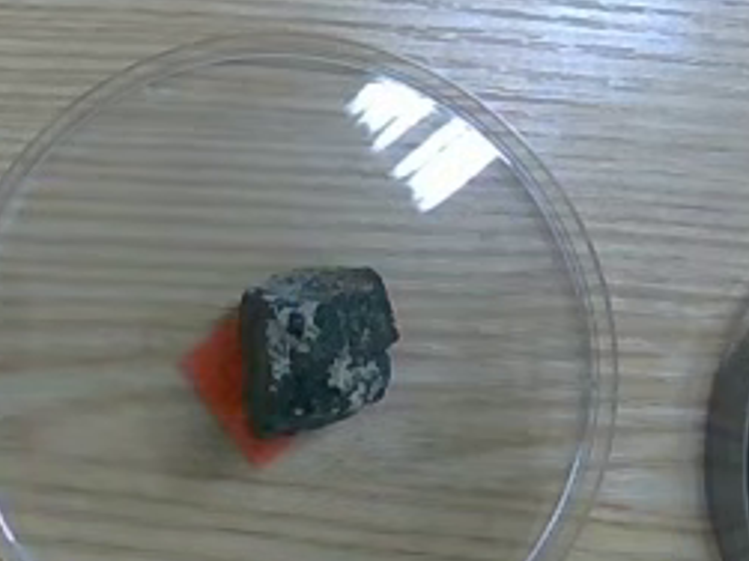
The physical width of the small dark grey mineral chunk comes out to 2.0 cm.
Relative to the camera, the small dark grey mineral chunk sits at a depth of 15.7 cm.
